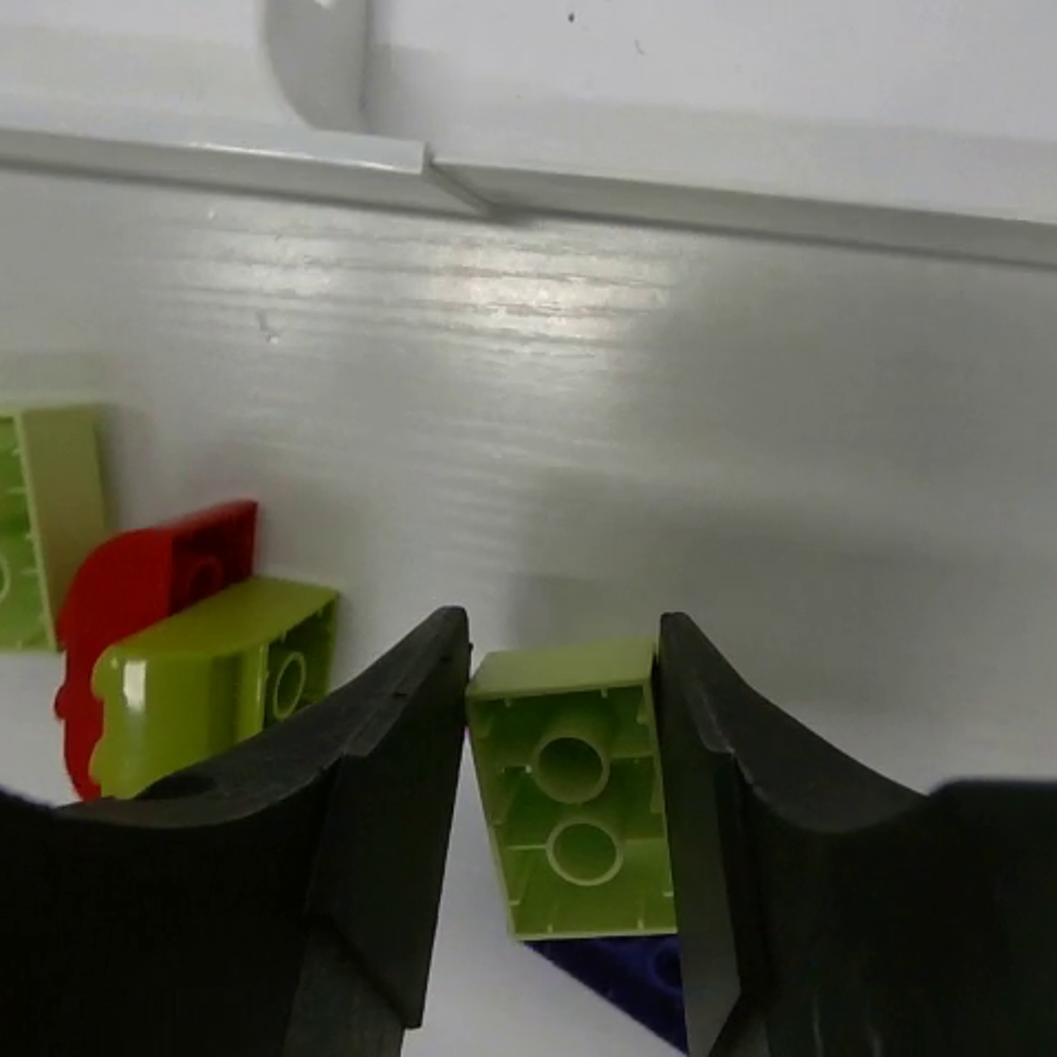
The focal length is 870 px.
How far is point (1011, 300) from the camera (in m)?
0.153
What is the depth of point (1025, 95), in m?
0.144
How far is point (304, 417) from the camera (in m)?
0.172
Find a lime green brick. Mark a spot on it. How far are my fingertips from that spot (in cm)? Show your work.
Where the fingertips would meet: at (562, 633), depth ≈ 14.9 cm
Lime green brick: at (564, 747), depth ≈ 13.9 cm
Forward = object depth - fingertip depth = 13.9 - 14.9 = -1.0 cm
Right of the fingertips ≈ 0.1 cm
Down from the fingertips ≈ 1.7 cm
Distance = √(forward² + right² + down²) = √((-1.0)² + 0.1² + 1.7²) = 2.0 cm
